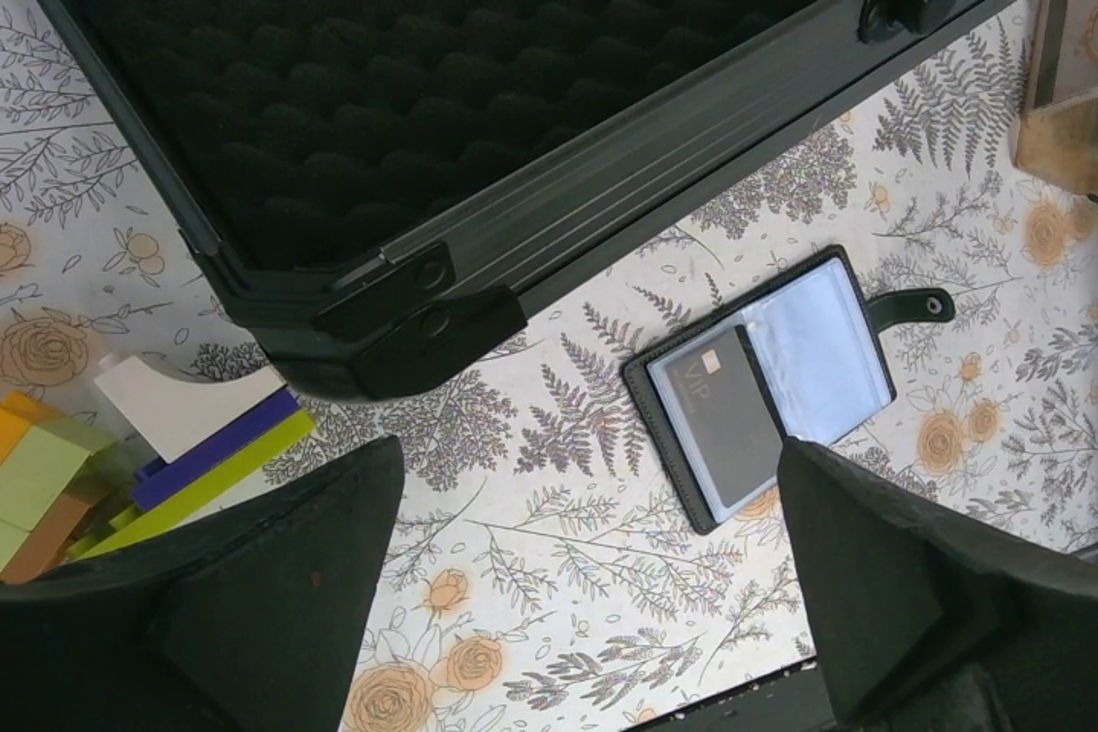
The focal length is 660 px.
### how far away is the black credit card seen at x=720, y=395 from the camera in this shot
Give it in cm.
34.6 cm

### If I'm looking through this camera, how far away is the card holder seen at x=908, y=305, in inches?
15.2 in

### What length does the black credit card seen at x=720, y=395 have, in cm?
8.5 cm

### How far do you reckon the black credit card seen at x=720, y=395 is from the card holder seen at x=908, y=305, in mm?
136 mm

